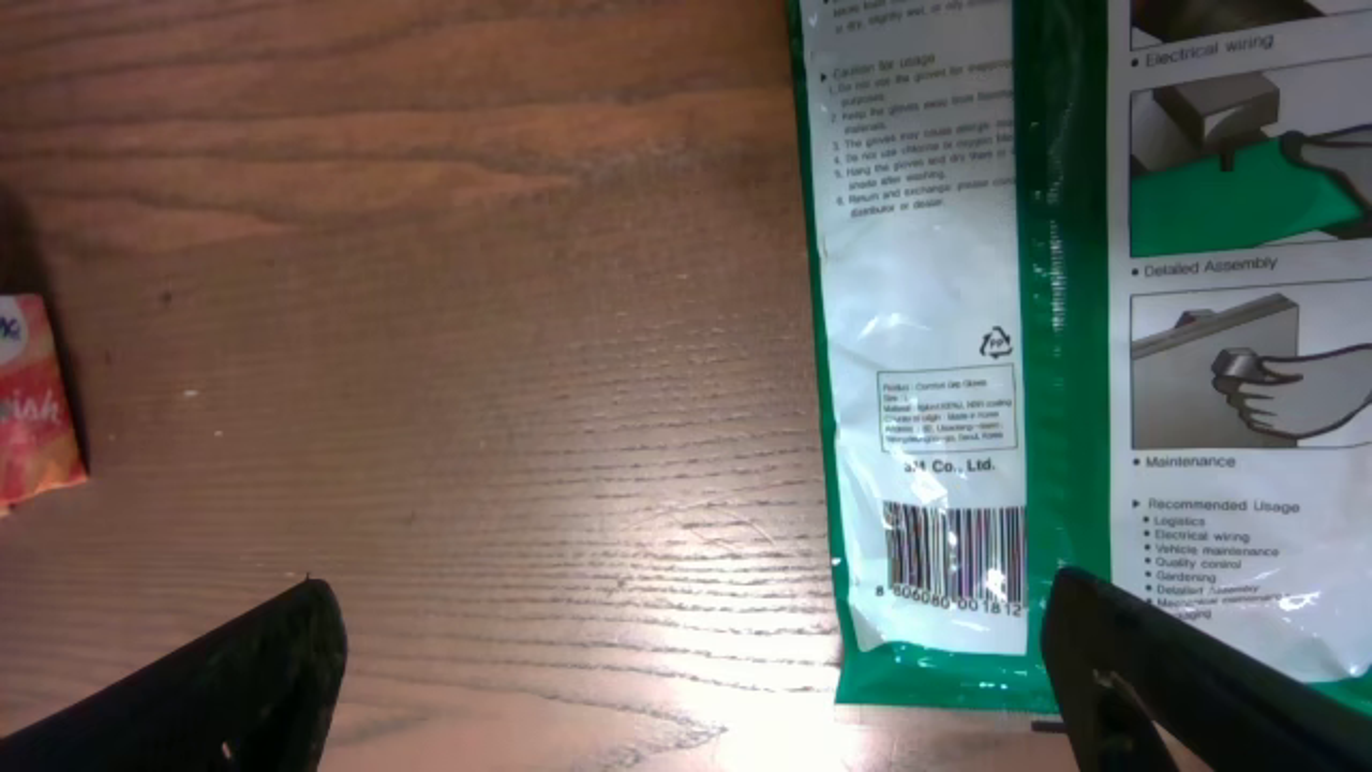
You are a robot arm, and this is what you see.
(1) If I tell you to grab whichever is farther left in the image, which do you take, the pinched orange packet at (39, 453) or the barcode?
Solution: the pinched orange packet
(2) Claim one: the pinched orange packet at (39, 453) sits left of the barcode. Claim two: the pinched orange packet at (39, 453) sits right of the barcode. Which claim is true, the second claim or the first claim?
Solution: the first claim
